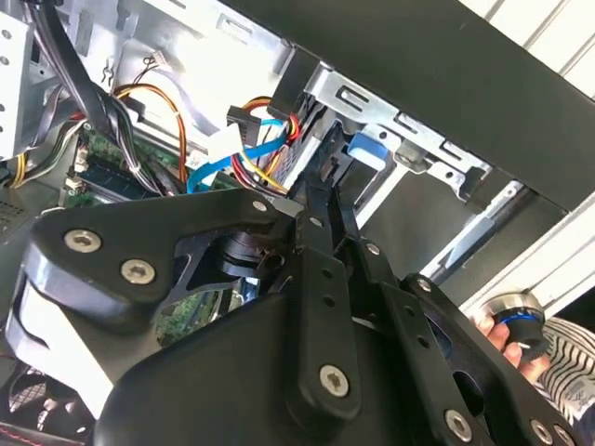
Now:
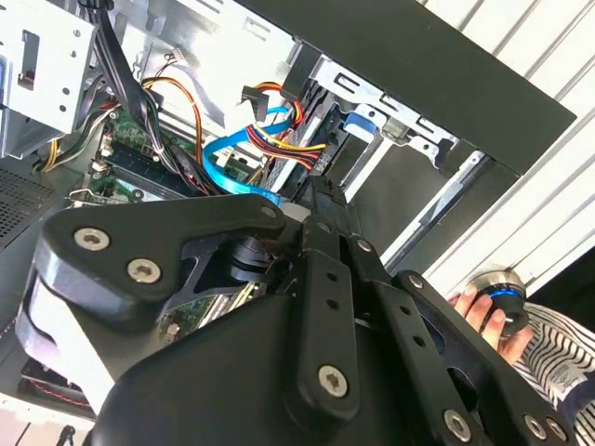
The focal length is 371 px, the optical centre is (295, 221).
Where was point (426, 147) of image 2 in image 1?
[449, 175]
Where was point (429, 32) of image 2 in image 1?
[461, 33]
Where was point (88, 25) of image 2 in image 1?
[21, 24]
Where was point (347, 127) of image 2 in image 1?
[351, 151]
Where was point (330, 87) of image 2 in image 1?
[331, 103]
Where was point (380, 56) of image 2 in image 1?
[396, 64]
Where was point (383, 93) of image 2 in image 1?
[398, 111]
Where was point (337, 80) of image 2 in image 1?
[340, 94]
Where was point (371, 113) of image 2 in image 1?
[382, 135]
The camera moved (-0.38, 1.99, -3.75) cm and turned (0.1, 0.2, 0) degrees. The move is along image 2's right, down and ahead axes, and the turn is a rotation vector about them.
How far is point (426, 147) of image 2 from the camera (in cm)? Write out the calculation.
Match in image 1: (449, 175)
Lens distortion: small
With the camera's turn undone = (449, 175) rotated by (-0.1, -0.2, 0) degrees = (447, 176)
Shift in y = 176 - 147 = 29 px
Pixels from centre = 176 - 221 = -45 px
Depth = (focal length × move down - pixels from centre × move ahead) / shift = (371 × 1.99 - (-45) × (-3.75)) / 29 = (738.29 - 168.75) / 29 = 569.54 / 29 = 19.6 cm
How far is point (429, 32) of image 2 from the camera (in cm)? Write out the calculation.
Match in image 1: (461, 33)
Lens distortion: small
With the camera's turn undone = (461, 33) rotated by (-0.1, -0.2, 0) degrees = (459, 34)
Shift in x = 459 - 429 = 30 px
Pixels from centre = 459 - 295 = 164 px
Depth = (focal length × move right - pixels from centre × move ahead) / shift = (371 × (-0.38) - 164 × (-3.75)) / 30 = (-140.98 - (-615)) / 30 = 474.02 / 30 = 15.8 cm
